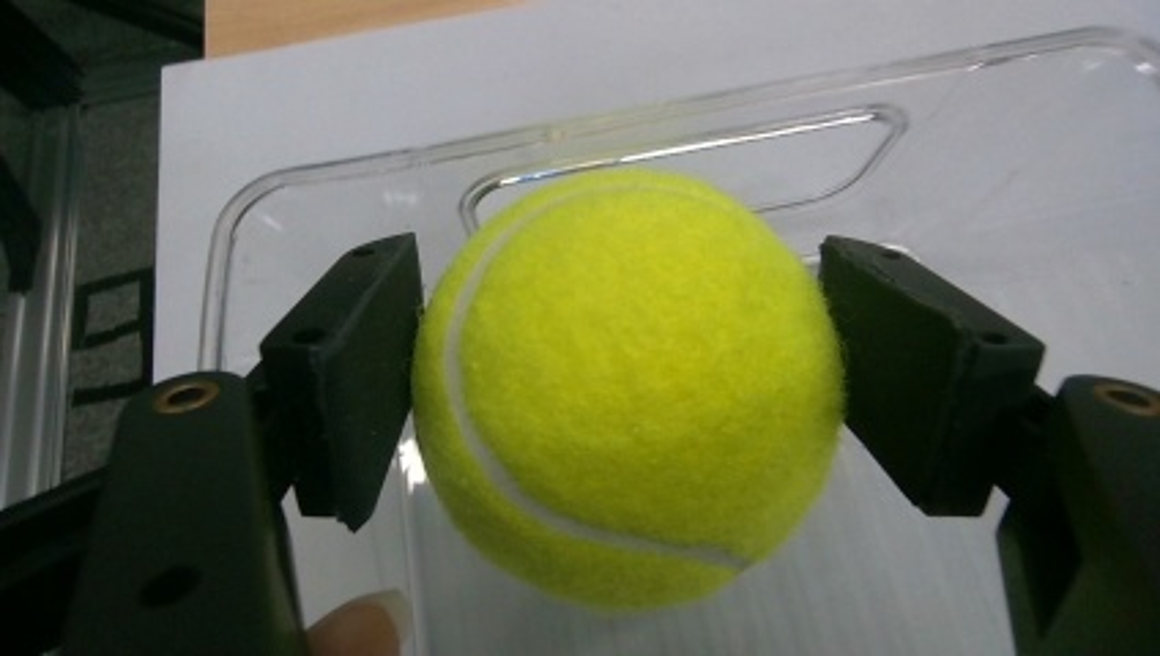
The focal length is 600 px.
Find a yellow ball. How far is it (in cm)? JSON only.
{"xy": [627, 384], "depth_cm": 6.2}
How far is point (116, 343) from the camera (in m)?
0.89
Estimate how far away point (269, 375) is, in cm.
7.3
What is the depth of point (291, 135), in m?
0.20
